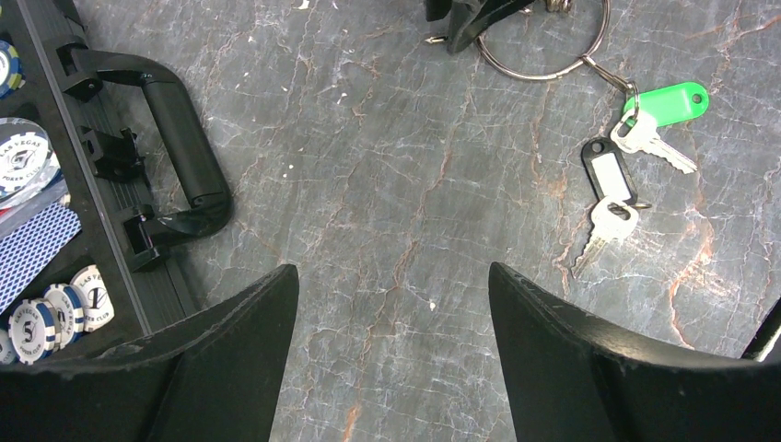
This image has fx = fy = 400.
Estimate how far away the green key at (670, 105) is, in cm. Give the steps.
Physical size ≈ 3.7 cm
Endpoints: (646, 111), (708, 96)
Size in pixels = √((708 − 646)² + (111 − 96)²) = 64 px
Depth = focal length × physical size ÷ size in pixels = 400 × 3.7 ÷ 64 = 23.1 cm
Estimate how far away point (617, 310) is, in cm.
23.4
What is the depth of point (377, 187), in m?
0.26
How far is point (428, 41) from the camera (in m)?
0.27
